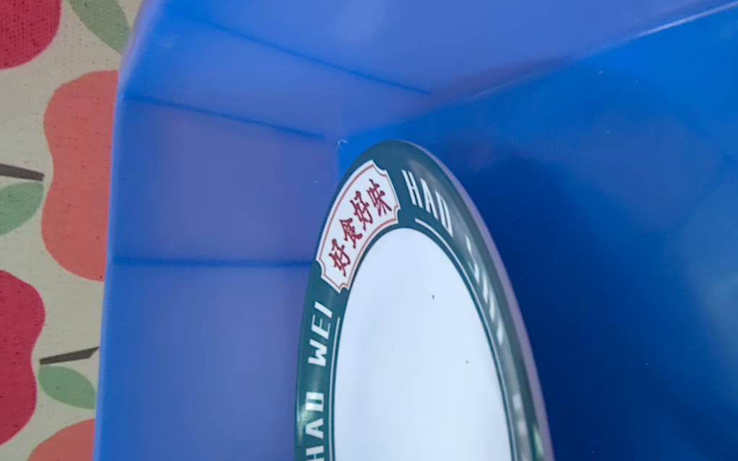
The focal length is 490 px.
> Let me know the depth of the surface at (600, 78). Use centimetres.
Around 11.8 cm
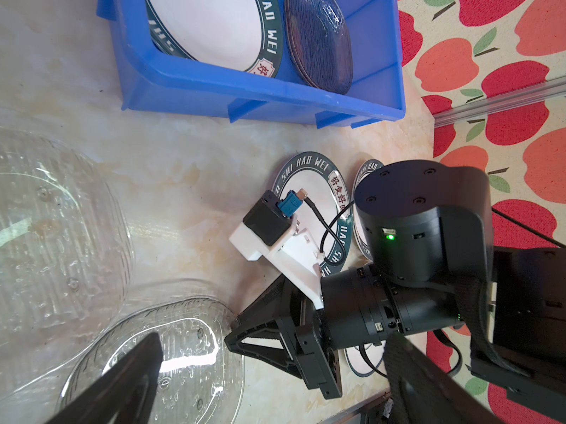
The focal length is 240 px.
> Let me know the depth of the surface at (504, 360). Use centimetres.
Around 13.8 cm
